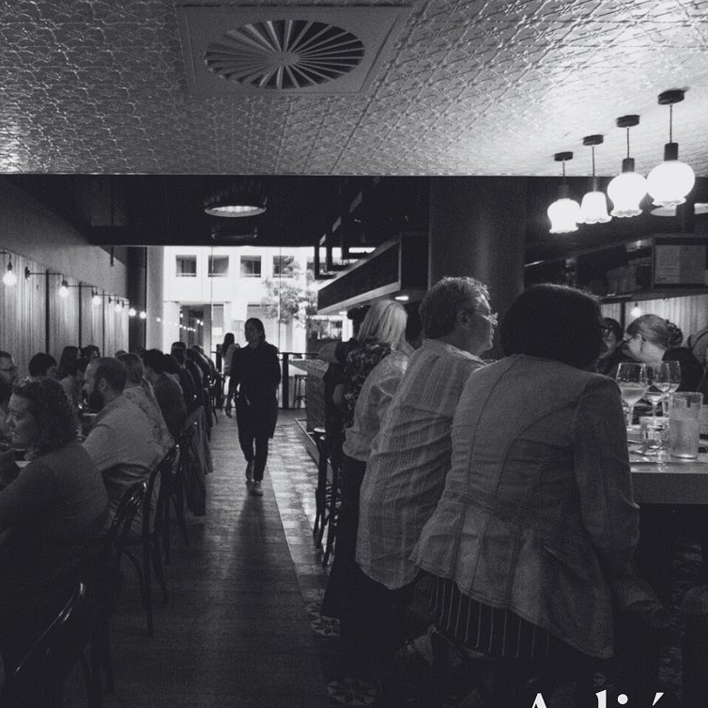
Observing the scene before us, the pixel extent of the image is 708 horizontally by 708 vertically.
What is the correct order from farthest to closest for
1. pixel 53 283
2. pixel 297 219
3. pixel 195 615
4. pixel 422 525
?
1. pixel 297 219
2. pixel 53 283
3. pixel 195 615
4. pixel 422 525

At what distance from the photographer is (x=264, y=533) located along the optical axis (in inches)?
220

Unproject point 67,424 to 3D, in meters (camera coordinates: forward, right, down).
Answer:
(2.67, -1.10, 0.27)

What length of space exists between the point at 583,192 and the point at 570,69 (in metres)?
5.67

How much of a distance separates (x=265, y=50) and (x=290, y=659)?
268 cm

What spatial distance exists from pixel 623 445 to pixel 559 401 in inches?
6.8

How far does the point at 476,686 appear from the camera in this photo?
5.56 feet

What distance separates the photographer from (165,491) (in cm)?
399

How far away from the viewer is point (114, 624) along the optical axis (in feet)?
12.1

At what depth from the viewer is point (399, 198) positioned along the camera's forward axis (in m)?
9.12

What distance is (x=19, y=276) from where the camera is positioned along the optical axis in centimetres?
954

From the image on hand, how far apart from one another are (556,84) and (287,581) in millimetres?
3186

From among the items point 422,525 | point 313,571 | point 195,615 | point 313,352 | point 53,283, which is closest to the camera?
point 422,525

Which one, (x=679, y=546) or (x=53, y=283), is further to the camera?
(x=53, y=283)

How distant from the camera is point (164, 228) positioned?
1339cm

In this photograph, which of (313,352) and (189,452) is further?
(313,352)

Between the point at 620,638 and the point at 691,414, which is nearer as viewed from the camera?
the point at 620,638

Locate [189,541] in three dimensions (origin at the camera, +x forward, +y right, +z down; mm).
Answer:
(5280, -1246, 1416)

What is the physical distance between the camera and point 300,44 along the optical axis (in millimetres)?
2737

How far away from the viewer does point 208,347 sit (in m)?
35.9

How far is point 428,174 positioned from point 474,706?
3.62 m

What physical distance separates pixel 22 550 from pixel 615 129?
3.52 m

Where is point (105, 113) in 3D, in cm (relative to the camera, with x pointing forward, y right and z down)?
(358, -126, -122)
